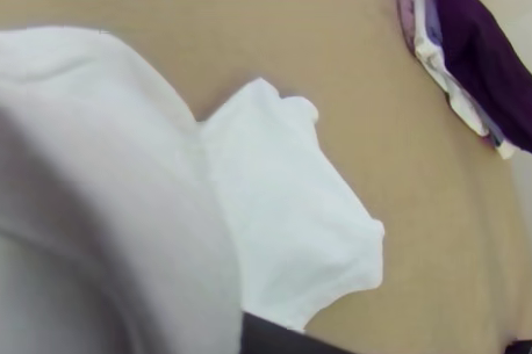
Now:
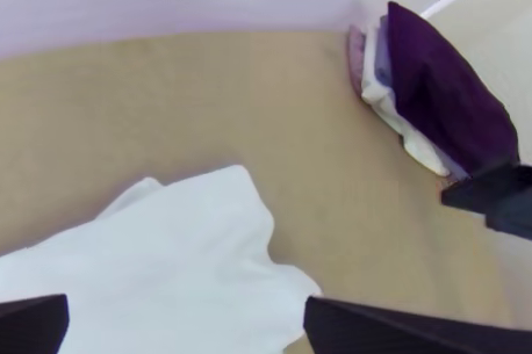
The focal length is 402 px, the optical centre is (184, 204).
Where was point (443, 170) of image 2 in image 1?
[483, 130]
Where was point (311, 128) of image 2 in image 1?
[375, 73]
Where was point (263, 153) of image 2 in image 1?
[338, 87]
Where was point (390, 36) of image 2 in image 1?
[438, 0]
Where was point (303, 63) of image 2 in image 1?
[363, 16]
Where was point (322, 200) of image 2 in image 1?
[388, 137]
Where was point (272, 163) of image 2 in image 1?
[346, 97]
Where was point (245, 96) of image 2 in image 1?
[319, 36]
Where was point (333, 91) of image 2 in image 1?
[390, 44]
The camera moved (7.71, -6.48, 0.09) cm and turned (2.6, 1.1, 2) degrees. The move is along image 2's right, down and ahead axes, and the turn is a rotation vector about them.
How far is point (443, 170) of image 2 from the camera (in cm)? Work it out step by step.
Match in image 1: (483, 130)
Lens distortion: too large to triangulate
Estimated depth ≈ 56.5 cm
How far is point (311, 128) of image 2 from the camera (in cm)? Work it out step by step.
Match in image 1: (375, 73)
Lens distortion: too large to triangulate
Estimated depth ≈ 47.5 cm
